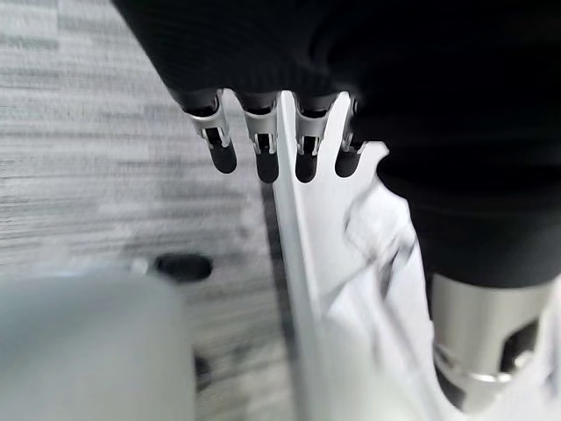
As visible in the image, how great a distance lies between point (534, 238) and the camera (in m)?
0.05

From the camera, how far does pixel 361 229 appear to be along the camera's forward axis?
1.174 ft

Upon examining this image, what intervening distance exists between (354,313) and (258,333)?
0.33m

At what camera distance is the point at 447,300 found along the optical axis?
0.238 feet

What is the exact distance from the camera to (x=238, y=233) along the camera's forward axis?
0.62m

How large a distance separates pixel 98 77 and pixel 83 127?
11.1 cm

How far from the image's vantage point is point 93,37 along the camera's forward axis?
0.56 m

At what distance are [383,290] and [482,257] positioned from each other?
29.8cm

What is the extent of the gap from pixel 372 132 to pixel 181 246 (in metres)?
0.57

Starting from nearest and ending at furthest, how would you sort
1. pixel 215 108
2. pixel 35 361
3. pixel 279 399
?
pixel 215 108 → pixel 35 361 → pixel 279 399

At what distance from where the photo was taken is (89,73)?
555mm

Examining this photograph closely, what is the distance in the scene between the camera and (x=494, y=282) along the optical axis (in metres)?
0.06

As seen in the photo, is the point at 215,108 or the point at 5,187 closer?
the point at 215,108

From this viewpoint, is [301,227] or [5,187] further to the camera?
[5,187]

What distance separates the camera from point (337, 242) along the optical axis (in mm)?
366

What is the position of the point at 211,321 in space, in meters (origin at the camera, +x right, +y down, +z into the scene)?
(-0.158, 0.201, 0.578)

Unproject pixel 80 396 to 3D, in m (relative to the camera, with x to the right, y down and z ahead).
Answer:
(-0.150, 0.123, 0.198)

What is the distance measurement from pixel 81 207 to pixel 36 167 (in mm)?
106

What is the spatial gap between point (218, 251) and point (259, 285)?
0.394 feet

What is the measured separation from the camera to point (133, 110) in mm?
576

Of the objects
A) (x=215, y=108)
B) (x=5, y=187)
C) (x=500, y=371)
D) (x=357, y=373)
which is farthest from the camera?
(x=5, y=187)

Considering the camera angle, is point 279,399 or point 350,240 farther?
point 279,399

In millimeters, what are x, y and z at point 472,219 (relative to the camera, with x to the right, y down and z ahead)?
(39, -1, 57)
